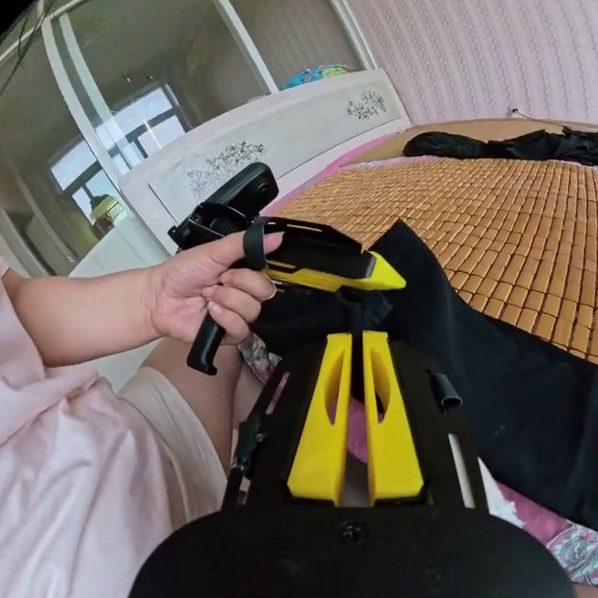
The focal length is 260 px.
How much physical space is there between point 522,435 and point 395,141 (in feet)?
5.881

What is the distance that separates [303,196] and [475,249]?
1.022 meters

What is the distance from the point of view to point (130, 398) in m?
0.362

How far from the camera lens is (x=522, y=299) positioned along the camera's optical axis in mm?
289

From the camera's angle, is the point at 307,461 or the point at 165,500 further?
the point at 165,500

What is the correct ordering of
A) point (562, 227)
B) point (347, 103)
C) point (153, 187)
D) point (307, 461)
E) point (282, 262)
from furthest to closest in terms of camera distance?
point (347, 103), point (153, 187), point (562, 227), point (282, 262), point (307, 461)

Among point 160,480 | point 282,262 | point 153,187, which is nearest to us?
point 282,262

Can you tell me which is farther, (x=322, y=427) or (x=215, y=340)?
(x=215, y=340)

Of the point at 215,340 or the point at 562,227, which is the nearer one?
the point at 215,340

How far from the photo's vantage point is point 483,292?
339 millimetres

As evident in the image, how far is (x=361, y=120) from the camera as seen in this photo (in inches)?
62.45

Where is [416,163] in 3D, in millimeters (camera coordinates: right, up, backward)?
(475, 604, -963)

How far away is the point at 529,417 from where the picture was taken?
0.574 ft

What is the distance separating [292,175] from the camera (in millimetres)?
1463

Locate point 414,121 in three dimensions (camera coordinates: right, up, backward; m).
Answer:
(0.878, 1.553, -1.785)

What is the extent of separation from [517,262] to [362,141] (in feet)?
5.384

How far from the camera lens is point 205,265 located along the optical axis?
0.685ft

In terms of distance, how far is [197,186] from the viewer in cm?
124.1

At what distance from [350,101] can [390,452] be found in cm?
206.9

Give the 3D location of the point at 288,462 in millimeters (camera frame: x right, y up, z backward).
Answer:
(-4, -43, -61)

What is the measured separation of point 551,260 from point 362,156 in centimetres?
141.0

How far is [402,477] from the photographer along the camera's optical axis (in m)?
0.051

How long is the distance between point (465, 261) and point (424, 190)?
0.422 meters
